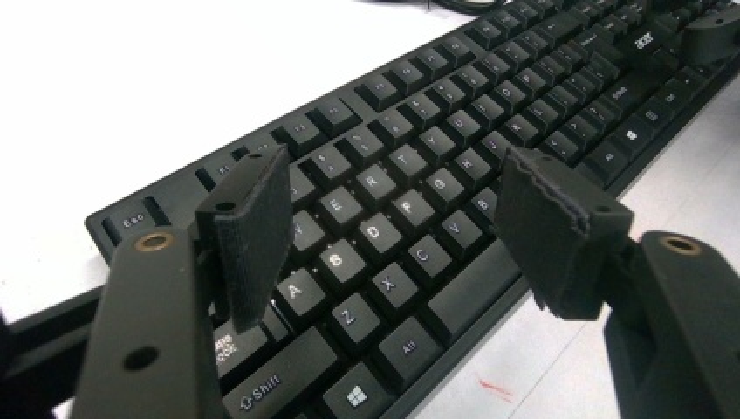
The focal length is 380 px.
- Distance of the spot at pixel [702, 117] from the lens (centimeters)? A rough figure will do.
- 24 cm
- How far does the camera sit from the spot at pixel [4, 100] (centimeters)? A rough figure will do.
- 18 cm
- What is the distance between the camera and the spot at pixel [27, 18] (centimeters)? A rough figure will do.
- 21 cm
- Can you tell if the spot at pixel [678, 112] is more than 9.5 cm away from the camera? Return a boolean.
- true
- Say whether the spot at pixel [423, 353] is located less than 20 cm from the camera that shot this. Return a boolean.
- true
